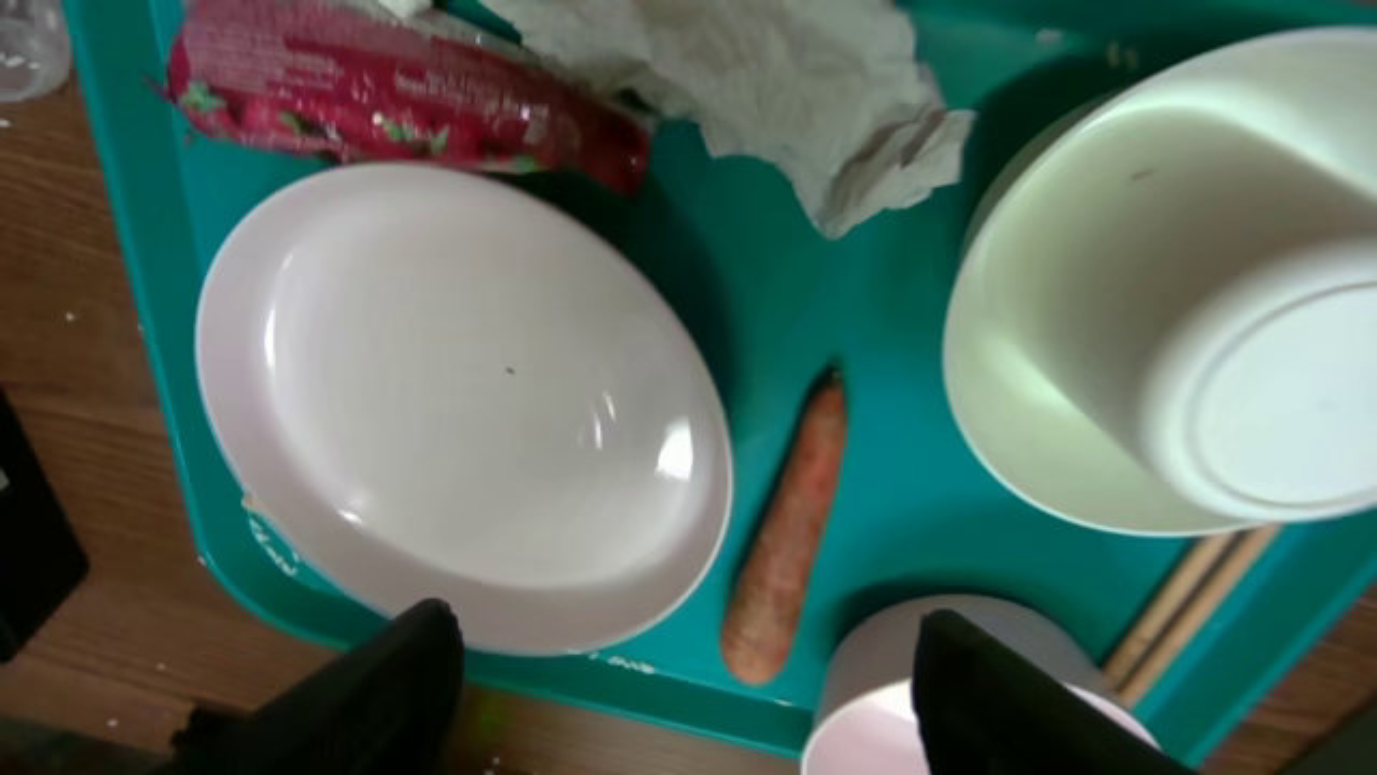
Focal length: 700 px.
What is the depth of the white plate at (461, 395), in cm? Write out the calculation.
Real size ~ 18.7 cm
Opposite edges: (260, 204), (668, 612)
Apparent size = sqrt((668 - 260)**2 + (612 - 204)**2) = 577 px
Distance = focal length * real size / apparent size = 700 * 18.7 / 577 = 22.7 cm
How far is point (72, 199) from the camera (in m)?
0.238
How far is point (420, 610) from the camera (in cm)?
8.7
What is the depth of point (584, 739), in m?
0.349
